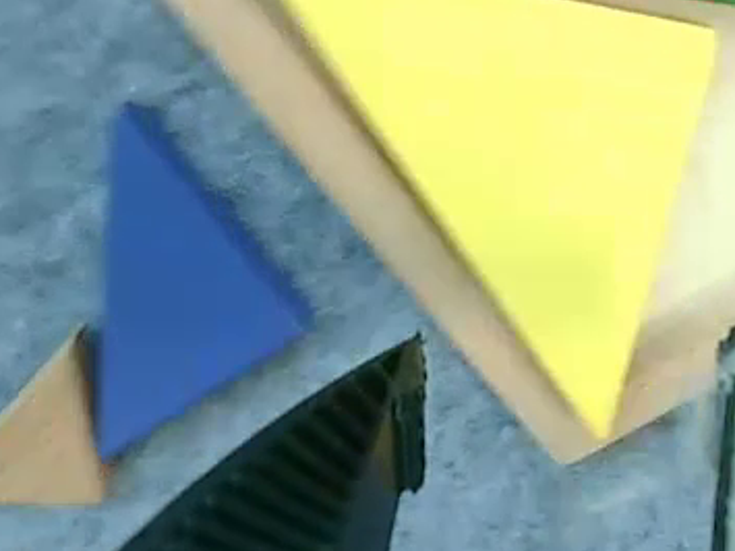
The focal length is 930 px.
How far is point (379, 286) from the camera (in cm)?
16.0
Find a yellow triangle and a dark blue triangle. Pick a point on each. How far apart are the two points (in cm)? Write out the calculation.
Yellow triangle: pixel (34, 458), depth ≈ 16.7 cm
Dark blue triangle: pixel (199, 307), depth ≈ 15.2 cm
Offset across the image ≈ 4.4 cm
Depth offset = 16.7 - 15.2 = 1.5 cm
Distance = √(offset across the image² + depth offset²) = √(4.4² + 1.5²) = 4.6 cm
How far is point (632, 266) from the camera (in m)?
0.147
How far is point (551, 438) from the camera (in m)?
0.161
